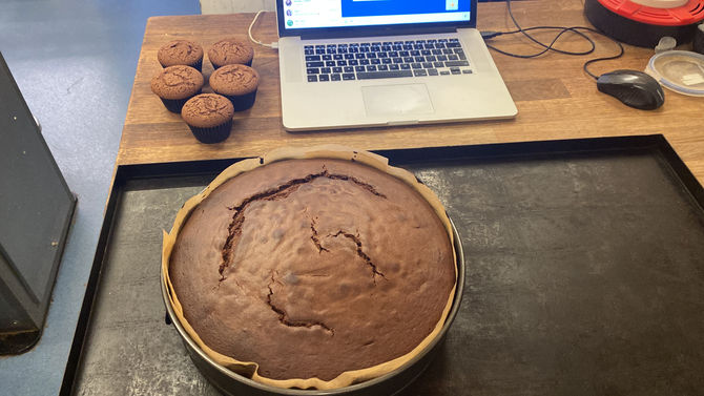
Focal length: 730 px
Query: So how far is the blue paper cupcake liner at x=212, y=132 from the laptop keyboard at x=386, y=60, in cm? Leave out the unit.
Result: 32.2
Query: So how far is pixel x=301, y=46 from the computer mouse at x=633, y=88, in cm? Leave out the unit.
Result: 54.2
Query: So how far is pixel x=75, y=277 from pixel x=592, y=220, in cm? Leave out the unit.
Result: 109.5
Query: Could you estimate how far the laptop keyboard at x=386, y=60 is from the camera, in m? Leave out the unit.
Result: 1.204
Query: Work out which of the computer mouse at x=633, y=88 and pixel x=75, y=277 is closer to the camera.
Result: computer mouse at x=633, y=88
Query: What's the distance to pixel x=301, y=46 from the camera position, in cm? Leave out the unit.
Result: 122.5
